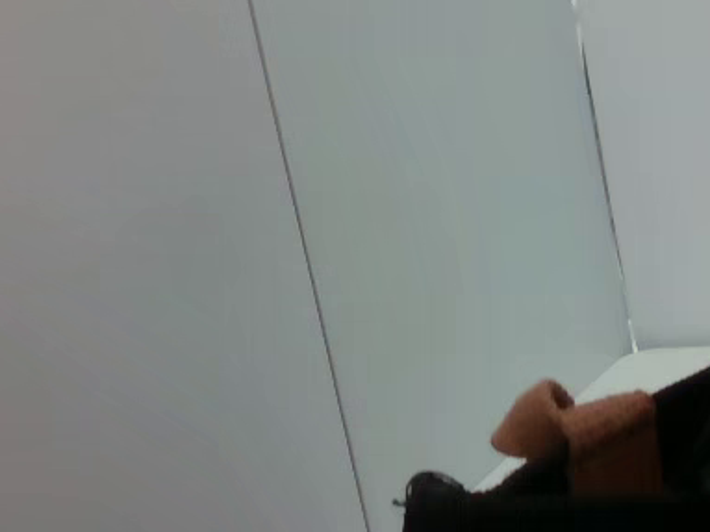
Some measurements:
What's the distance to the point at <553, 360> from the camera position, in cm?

89.7

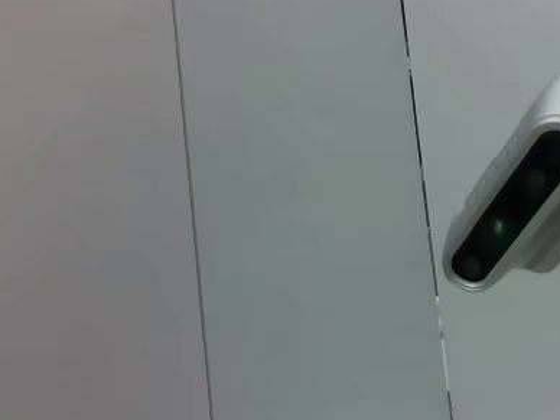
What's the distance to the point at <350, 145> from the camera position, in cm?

88.5

